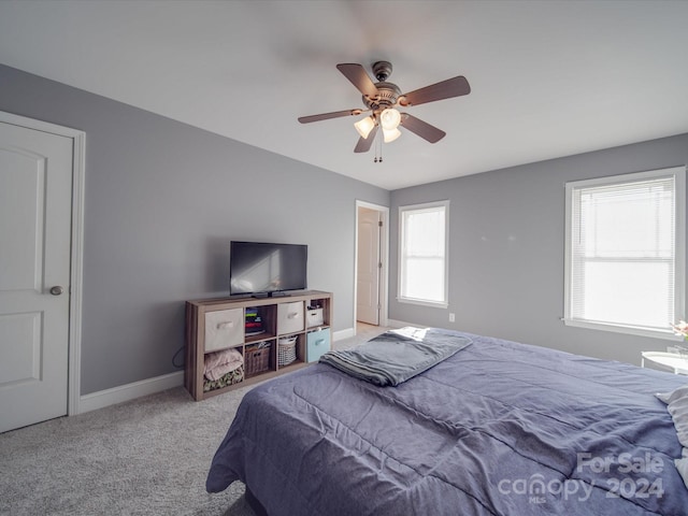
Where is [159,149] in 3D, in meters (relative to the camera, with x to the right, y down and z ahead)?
(-1.69, -0.99, 2.51)

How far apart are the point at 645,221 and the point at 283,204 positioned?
3.96 m

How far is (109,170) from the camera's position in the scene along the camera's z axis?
7.42ft

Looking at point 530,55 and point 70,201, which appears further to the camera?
point 70,201

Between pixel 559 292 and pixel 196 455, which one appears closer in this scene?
pixel 196 455

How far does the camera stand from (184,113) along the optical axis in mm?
2467

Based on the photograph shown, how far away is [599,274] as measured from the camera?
10.2 feet

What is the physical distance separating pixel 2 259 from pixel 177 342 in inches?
52.0

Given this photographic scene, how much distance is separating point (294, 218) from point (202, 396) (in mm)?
2159

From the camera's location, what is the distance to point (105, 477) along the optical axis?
1553 mm

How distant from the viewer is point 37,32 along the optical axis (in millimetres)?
1618

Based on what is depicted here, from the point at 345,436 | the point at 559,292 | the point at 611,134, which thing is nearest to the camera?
the point at 345,436

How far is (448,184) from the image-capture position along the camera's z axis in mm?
4281

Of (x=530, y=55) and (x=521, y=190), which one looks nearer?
(x=530, y=55)

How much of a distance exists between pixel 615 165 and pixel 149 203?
476cm

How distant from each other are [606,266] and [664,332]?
772mm

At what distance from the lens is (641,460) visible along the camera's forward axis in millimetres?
880

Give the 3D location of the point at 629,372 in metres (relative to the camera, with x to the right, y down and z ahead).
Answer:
(1.64, 0.66, 1.58)

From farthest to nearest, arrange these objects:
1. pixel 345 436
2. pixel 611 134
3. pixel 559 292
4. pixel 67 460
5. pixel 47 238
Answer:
pixel 559 292, pixel 611 134, pixel 47 238, pixel 67 460, pixel 345 436

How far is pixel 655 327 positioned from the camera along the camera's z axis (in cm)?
277

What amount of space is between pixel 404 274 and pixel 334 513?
168 inches

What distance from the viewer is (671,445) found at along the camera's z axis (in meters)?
0.96

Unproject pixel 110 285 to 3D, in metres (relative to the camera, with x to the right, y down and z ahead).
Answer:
(-1.93, 0.23, 2.27)
